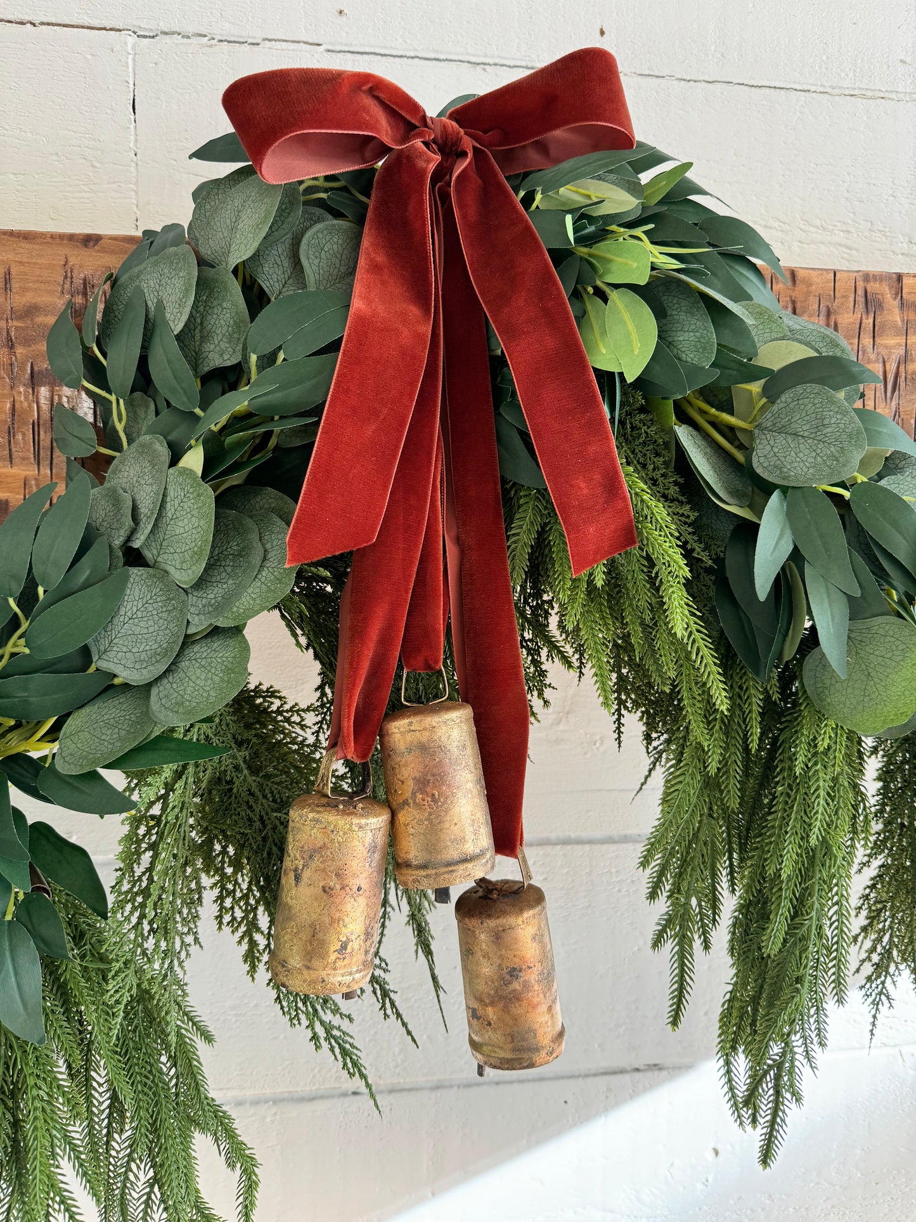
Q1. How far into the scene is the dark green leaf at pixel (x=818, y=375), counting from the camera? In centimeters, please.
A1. 84.9 cm.

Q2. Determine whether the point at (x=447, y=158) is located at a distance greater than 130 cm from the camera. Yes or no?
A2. No.

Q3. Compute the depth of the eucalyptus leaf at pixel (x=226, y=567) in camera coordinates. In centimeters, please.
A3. 79.1 cm.

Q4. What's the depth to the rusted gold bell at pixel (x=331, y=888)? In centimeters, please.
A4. 77.5 cm.

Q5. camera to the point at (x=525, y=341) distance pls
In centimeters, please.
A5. 80.7 cm.

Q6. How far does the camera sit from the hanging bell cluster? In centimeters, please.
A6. 79.9 cm.

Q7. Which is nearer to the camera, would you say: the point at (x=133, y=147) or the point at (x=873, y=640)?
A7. The point at (x=873, y=640).

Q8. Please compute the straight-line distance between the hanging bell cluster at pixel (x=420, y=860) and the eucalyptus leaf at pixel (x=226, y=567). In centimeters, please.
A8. 21.3 cm.

